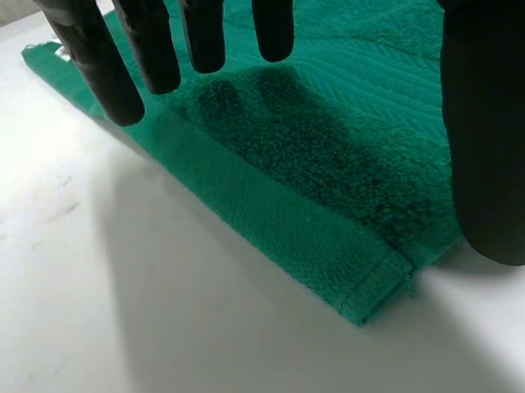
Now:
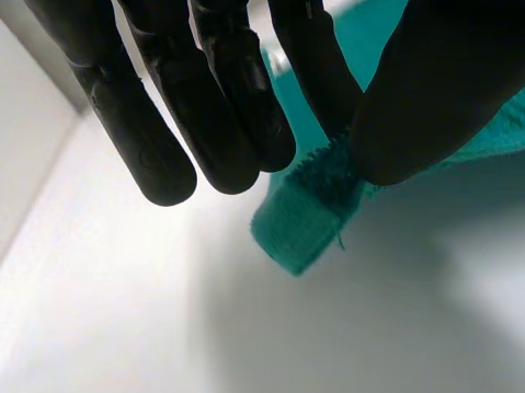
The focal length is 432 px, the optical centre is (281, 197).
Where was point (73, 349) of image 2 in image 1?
out of view
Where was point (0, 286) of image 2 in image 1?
out of view
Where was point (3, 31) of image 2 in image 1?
out of view
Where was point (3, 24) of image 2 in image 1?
out of view
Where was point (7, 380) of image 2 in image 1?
out of view
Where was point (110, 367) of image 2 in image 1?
out of view
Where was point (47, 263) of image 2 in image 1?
out of view
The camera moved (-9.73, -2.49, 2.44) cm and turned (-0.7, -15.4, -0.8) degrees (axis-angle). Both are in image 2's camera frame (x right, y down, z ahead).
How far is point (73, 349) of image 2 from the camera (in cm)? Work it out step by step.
Match in image 1: out of view, so can't triangulate
Depth by eye: about 23.1 cm
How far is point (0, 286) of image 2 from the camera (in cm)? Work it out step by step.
Match in image 1: out of view, so can't triangulate
Depth by eye: about 34.3 cm
